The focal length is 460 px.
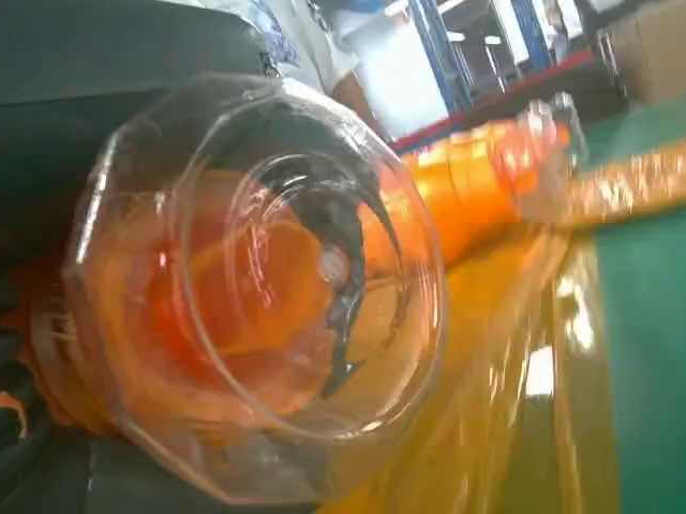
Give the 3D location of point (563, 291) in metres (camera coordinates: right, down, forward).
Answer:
(0.110, 0.017, 0.227)

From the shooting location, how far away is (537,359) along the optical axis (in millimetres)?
185

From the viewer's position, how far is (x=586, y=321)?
19.6 centimetres

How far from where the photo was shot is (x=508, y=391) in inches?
6.84

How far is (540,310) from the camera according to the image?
0.218 metres

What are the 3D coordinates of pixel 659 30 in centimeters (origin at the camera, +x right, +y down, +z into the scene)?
(41.7, -29.8, 59.2)

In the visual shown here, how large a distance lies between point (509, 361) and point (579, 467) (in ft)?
0.200

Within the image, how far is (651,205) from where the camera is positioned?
0.277 meters

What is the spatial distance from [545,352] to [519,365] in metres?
0.013

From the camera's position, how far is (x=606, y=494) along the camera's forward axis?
0.392 ft

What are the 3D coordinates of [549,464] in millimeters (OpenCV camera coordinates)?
(62, 63, 136)

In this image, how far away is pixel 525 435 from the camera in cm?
15.1

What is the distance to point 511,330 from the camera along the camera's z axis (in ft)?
0.689

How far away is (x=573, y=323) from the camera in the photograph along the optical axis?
198 millimetres
